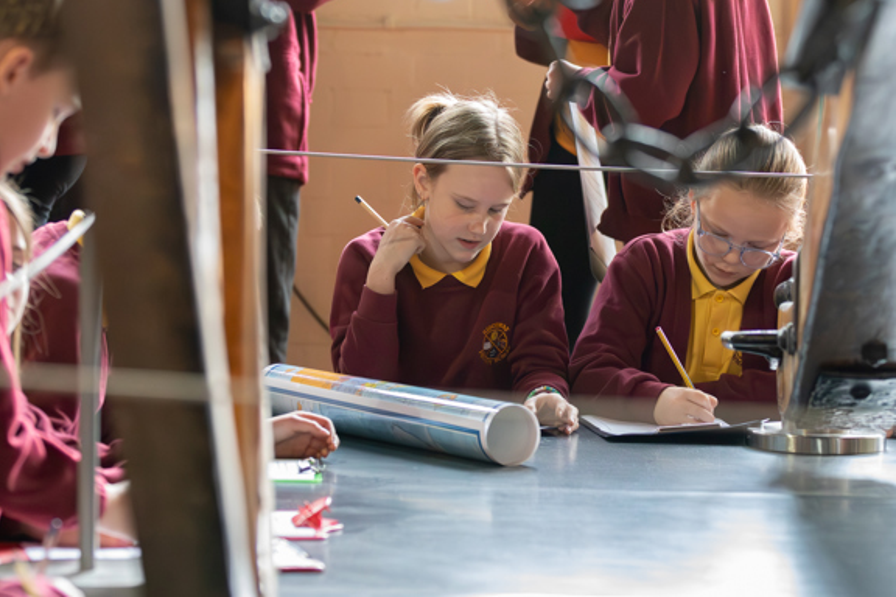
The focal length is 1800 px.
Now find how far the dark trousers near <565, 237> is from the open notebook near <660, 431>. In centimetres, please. ~121.4 cm
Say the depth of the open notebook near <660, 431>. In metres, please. ~2.733 m
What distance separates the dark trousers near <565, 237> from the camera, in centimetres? ~391.5 cm
